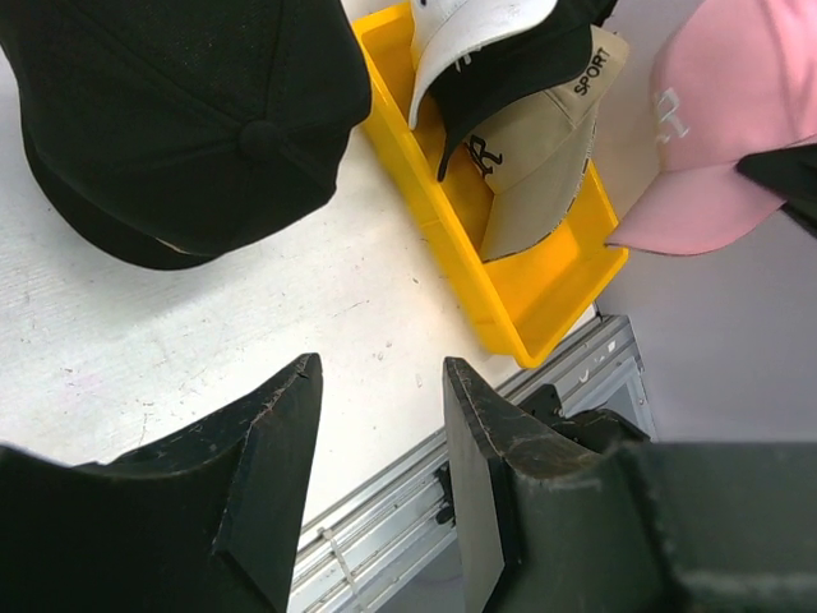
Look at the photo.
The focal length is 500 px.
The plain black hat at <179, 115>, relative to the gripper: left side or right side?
The plain black hat at <179, 115>? left.
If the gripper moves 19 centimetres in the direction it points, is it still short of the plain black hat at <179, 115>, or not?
No
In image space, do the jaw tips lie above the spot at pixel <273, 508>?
Yes.
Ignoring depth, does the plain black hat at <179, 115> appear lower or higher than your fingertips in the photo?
In the photo, the plain black hat at <179, 115> appears higher than the fingertips.
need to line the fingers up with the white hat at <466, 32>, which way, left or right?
Looks like right.
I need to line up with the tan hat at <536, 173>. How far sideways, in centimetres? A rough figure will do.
13 centimetres right, roughly.
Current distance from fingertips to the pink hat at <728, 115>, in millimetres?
The gap is 345 millimetres.
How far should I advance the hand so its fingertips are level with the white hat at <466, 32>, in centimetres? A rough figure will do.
About 32 centimetres, forward only.
